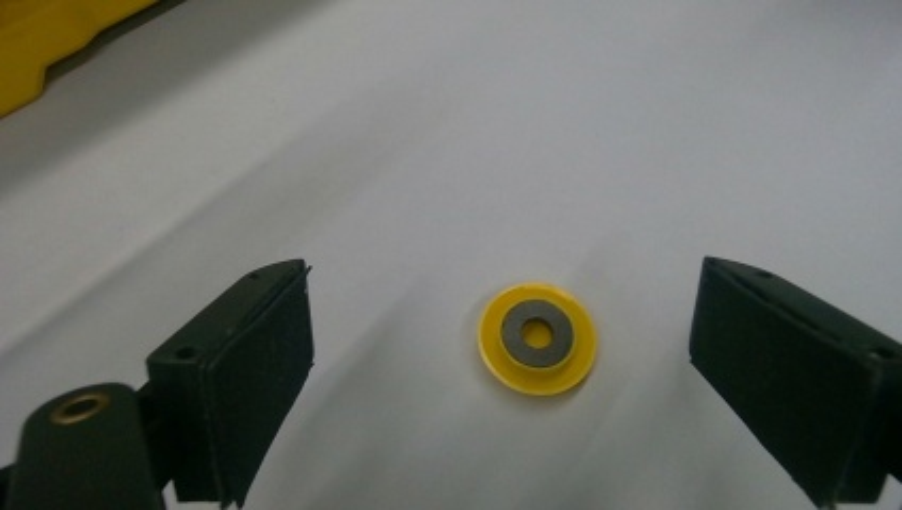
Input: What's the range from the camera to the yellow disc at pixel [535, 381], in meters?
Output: 0.110 m
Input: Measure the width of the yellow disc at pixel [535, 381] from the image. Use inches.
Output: 1.1 in
